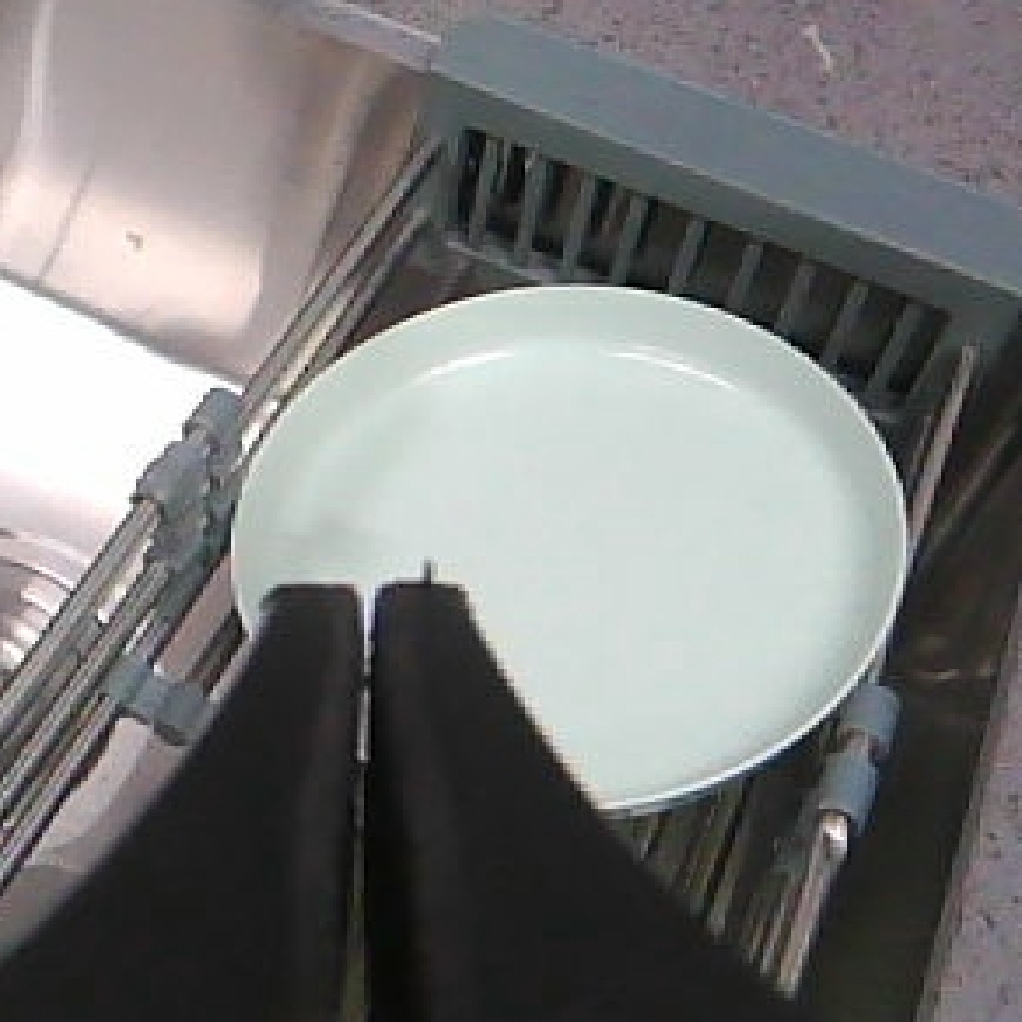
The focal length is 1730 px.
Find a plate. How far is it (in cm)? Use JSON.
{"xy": [659, 505], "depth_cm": 49.3}
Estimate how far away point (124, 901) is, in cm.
7.8
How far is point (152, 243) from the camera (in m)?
0.671
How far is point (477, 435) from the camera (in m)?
0.519
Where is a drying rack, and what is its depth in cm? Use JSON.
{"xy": [565, 166], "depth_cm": 54.2}
